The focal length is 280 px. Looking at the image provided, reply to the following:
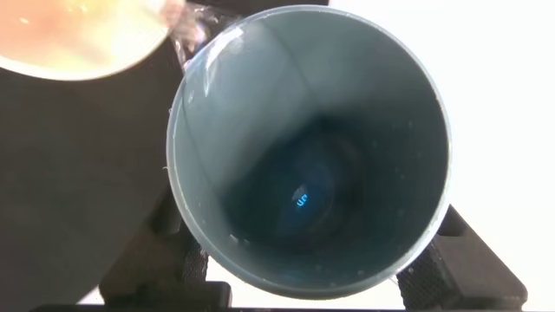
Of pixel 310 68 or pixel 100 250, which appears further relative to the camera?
pixel 100 250

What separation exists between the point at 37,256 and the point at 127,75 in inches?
6.42

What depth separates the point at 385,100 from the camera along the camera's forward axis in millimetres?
93

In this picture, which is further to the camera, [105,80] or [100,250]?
[100,250]

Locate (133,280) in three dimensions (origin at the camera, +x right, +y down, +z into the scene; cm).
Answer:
(-3.4, 2.9, 6.7)

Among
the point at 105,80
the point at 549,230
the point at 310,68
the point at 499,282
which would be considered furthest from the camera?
the point at 549,230

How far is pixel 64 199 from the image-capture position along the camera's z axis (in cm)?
22.2

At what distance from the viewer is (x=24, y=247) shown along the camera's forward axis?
0.708ft

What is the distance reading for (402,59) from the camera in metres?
0.07

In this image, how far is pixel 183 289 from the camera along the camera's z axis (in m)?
0.07

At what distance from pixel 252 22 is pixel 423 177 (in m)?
0.06

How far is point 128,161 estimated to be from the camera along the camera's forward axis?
0.25 meters

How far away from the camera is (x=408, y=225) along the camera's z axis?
7.6cm

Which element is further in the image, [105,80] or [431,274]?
[105,80]

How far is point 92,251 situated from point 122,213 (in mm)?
41

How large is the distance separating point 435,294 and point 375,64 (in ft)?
0.22

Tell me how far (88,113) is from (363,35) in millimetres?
205

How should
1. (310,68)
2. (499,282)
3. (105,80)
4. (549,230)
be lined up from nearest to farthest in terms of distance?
1. (499,282)
2. (310,68)
3. (105,80)
4. (549,230)

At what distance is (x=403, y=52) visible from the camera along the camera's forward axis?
74mm

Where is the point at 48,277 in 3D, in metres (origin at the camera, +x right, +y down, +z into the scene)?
(-0.190, 0.100, 0.234)

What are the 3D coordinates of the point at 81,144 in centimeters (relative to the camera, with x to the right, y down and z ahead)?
(-14.8, -1.1, 21.3)

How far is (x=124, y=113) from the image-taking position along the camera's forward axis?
22.6cm

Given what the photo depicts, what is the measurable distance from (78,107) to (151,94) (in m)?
0.06
